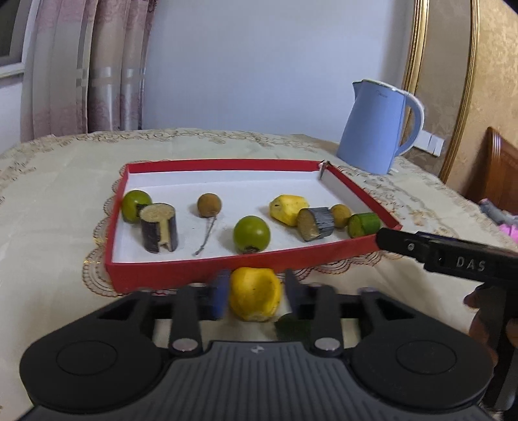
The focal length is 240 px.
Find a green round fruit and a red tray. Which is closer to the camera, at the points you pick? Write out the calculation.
Green round fruit: at (251, 230), depth ≈ 21.4 cm
Red tray: at (245, 185), depth ≈ 34.5 cm
Comparison: 21.4 < 34.5
Closer to the camera: green round fruit
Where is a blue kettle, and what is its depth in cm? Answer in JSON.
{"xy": [371, 138], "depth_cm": 52.2}
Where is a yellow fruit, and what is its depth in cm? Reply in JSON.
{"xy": [254, 297], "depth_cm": 14.7}
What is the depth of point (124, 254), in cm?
19.6
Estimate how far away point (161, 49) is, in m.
0.96
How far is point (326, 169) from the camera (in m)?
0.40
